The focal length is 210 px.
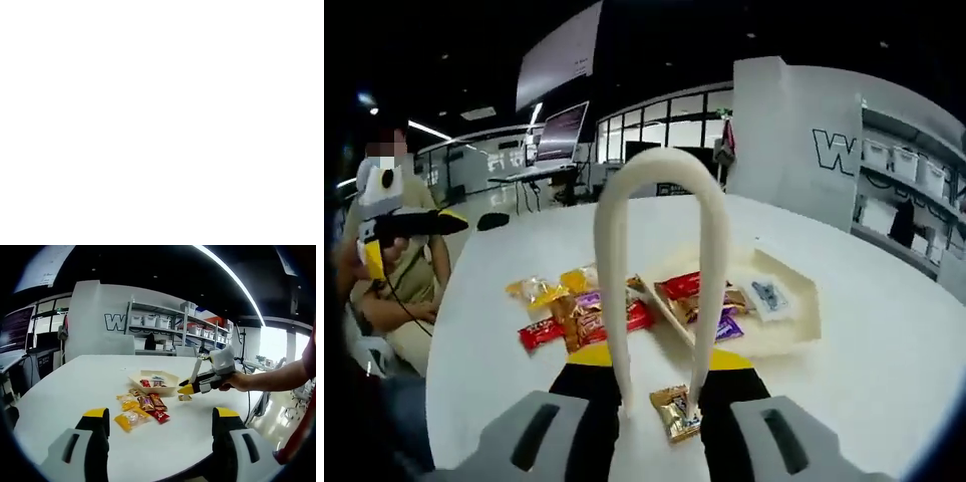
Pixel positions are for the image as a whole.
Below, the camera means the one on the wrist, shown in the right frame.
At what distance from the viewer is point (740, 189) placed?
2557mm

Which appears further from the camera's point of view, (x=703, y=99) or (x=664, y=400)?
(x=703, y=99)

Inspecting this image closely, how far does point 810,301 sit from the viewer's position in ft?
0.629

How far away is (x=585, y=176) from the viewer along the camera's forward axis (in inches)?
166.54

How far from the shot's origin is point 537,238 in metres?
0.387

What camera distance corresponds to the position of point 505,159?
4.068 metres

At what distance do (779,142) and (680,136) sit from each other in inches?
90.38

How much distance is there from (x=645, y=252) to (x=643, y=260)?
0.099 ft

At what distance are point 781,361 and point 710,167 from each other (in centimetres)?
323.9

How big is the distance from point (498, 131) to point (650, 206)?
232.43 inches

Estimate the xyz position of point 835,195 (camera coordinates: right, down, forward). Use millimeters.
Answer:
(2032, -646, 1725)

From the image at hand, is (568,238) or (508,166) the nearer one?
(568,238)

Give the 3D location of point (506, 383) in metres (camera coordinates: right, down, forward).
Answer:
(-0.121, 0.106, 0.113)

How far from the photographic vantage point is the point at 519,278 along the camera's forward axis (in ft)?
0.827

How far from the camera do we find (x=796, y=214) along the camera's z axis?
0.833m

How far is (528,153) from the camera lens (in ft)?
14.732
